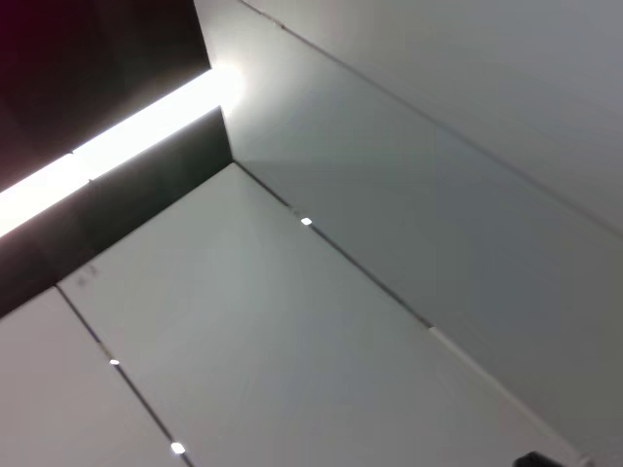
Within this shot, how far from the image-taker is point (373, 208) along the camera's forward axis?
90.2 centimetres

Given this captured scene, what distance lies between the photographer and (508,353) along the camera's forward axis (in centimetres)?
83.5

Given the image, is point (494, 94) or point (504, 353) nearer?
point (494, 94)

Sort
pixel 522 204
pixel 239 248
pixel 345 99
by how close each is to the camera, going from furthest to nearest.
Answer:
pixel 239 248, pixel 345 99, pixel 522 204

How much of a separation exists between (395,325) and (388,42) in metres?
0.486

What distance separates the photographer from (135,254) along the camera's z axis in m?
1.129

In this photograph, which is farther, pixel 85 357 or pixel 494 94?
pixel 85 357

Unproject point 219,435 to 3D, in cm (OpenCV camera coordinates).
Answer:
(-14.9, 30.3, 89.6)

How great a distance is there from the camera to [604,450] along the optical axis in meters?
0.781

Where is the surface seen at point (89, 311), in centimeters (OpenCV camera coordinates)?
(-40.7, 13.7, 105.7)

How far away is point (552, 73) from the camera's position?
0.522 meters

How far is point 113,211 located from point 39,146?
79.1 centimetres

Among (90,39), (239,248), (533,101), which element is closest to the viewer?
(533,101)

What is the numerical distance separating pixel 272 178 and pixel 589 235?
663mm

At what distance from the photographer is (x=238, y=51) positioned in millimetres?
947

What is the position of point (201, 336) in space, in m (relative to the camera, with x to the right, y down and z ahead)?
(-0.199, 0.172, 1.003)

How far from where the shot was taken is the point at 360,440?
871 mm

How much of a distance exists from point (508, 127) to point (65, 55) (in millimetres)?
1550

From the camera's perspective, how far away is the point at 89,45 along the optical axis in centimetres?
180.9

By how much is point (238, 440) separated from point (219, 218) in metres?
0.444

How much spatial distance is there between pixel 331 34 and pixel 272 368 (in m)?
0.522

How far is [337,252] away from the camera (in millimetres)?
1080
